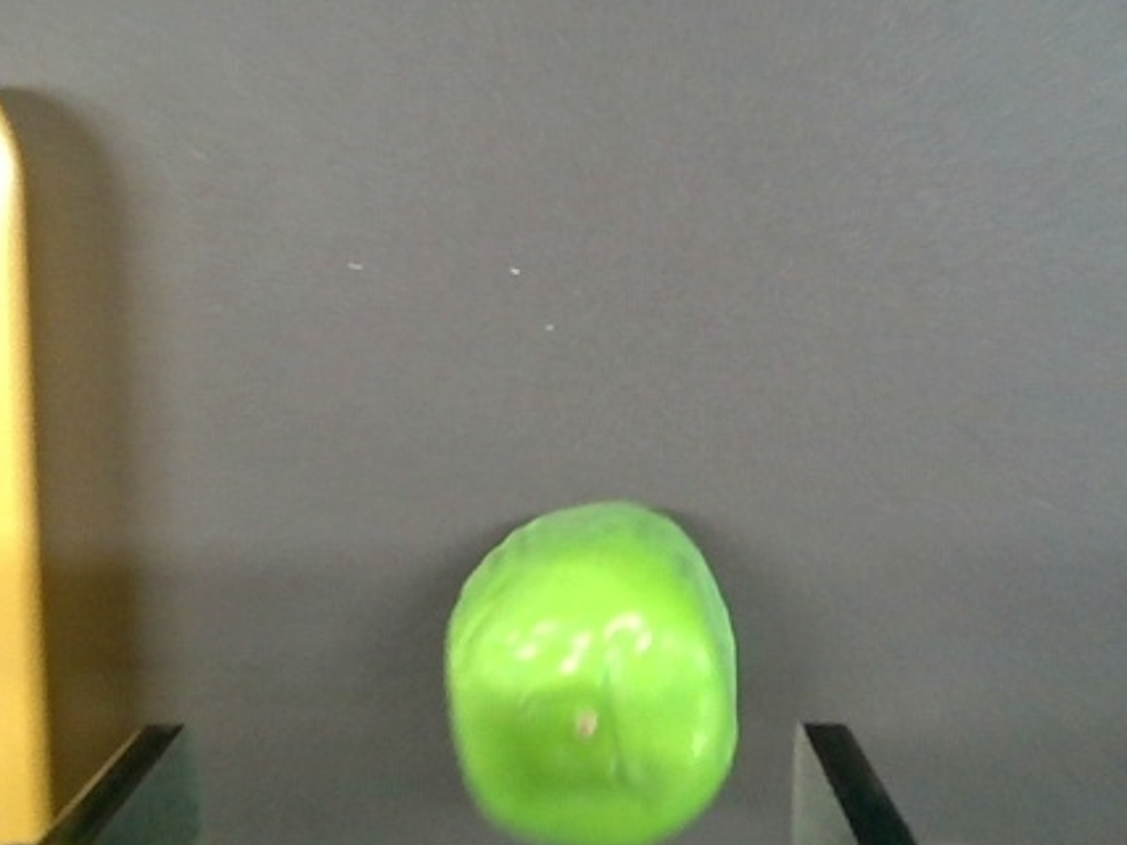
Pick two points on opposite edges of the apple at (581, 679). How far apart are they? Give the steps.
Physical span ≈ 6.1 cm
Edge pixels: (447, 679), (737, 679)
Apparent span = 737 − 447 = 290 px
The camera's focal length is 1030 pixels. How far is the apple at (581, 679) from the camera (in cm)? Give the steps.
Distance = focal length × physical span / apparent span = 1030 × 6.1 / 290 = 21.7 cm
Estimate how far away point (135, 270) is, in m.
0.276
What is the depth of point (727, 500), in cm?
26.7
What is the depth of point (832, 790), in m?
0.126
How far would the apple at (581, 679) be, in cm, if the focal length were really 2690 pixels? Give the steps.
Distance = focal length × physical span / apparent span = 2690 × 6.1 / 290 = 56.6 cm
